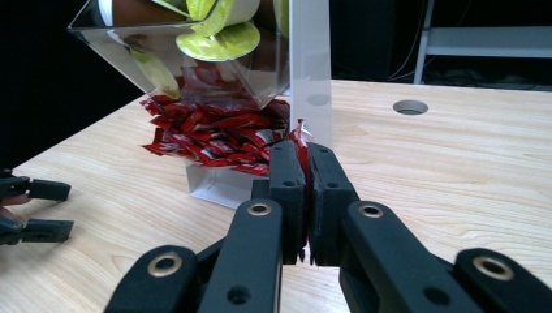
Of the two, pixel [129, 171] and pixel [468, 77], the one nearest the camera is pixel [129, 171].
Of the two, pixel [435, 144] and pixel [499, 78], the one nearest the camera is pixel [435, 144].
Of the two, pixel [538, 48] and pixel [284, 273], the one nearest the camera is pixel [284, 273].
